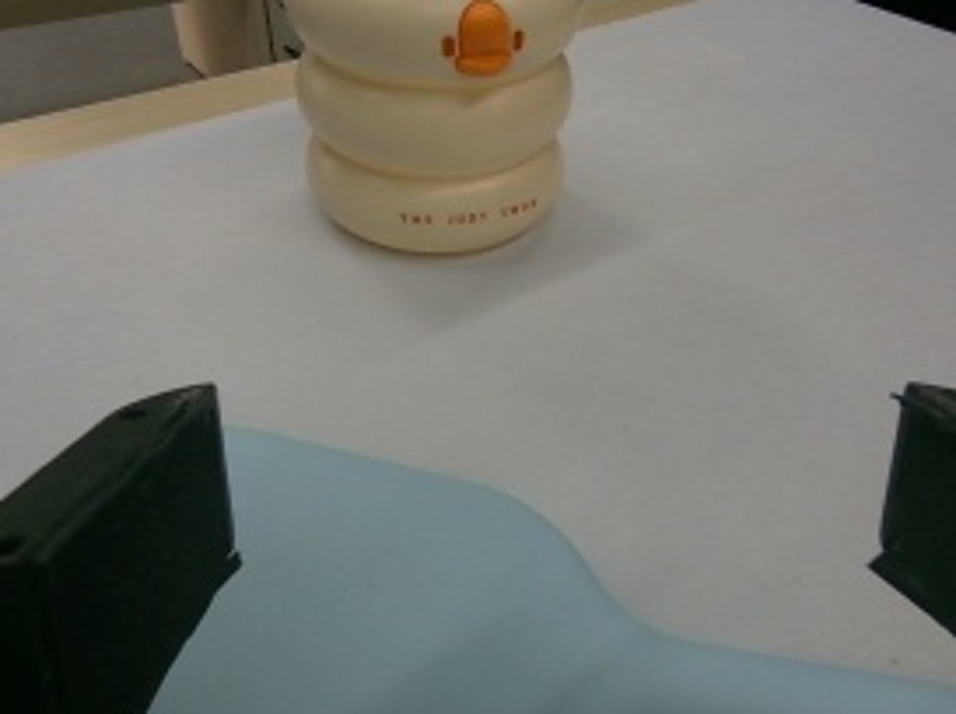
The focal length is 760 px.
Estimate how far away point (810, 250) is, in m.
0.32
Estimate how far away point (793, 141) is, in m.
0.40
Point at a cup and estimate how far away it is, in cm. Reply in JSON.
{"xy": [435, 92], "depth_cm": 24.6}
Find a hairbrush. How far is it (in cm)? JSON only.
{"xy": [456, 628], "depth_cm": 18.3}
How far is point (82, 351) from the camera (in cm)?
24.4
